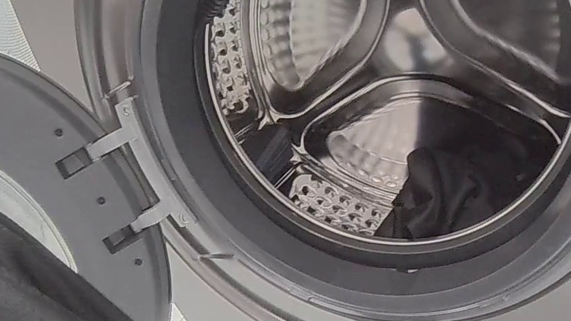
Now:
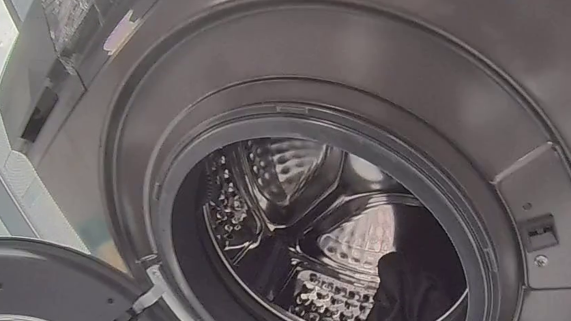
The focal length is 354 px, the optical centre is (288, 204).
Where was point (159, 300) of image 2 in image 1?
[124, 147]
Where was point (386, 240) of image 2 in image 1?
[411, 142]
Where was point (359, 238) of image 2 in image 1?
[379, 138]
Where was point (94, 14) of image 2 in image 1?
out of view
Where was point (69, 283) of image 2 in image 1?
[9, 103]
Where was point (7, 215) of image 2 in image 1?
out of view
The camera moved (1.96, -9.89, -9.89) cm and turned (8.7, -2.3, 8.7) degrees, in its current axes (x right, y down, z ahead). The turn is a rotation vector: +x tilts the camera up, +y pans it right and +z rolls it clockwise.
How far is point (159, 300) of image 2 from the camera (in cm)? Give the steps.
Match in image 1: (124, 147)
Lens distortion: too large to triangulate
Estimated depth ~ 40.8 cm
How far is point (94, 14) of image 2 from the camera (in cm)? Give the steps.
Match in image 1: out of view, so can't triangulate
Estimated depth ~ 23.7 cm
